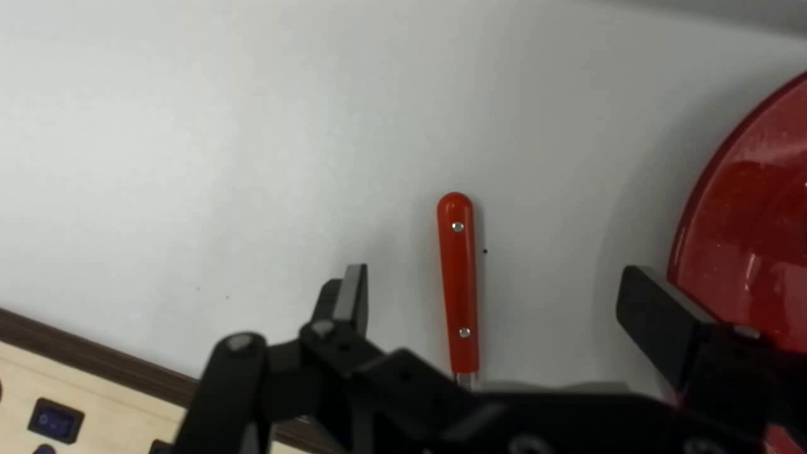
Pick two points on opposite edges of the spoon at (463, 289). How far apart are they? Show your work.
True size ~ 1.6 cm
Opposite edges: (443, 290), (477, 289)
Size in pixels = sqrt((477 - 443)**2 + (290 - 289)**2) = 34 px
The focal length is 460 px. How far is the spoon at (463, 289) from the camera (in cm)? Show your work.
Depth = focal length * true size / size in pixels = 460 * 1.6 / 34 = 21.6 cm
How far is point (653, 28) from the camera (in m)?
0.230
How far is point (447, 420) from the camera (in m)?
0.080
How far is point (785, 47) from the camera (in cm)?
22.9
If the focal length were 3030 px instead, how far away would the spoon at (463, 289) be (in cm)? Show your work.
Depth = focal length * true size / size in pixels = 3030 * 1.6 / 34 = 142.6 cm
